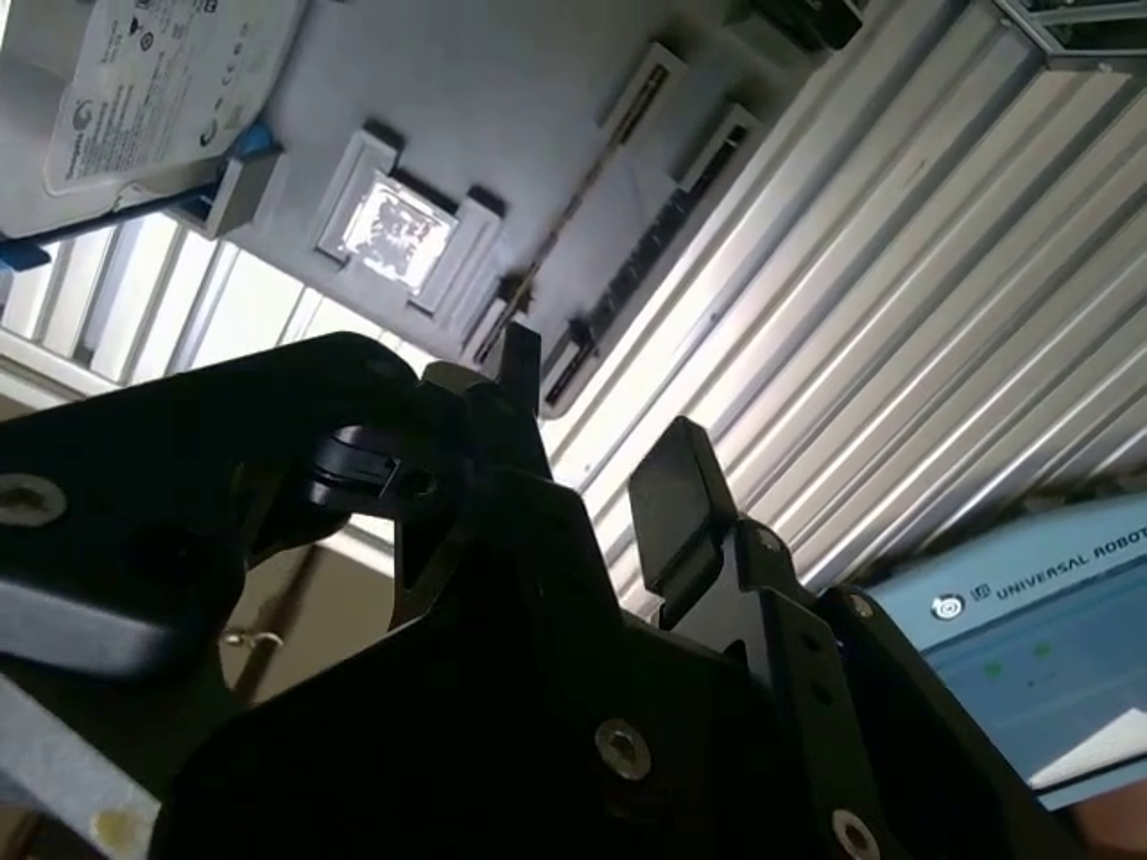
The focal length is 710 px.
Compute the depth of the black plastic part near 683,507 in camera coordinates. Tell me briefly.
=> Roughly 13.6 centimetres from the viewpoint.
